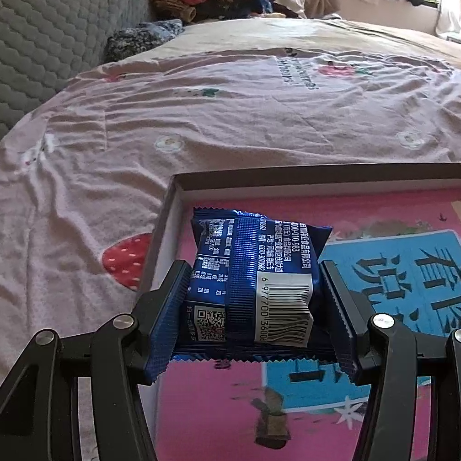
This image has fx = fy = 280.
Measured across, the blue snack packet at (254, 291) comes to 51 millimetres.
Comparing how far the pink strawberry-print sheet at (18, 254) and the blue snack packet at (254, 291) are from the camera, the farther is the pink strawberry-print sheet.
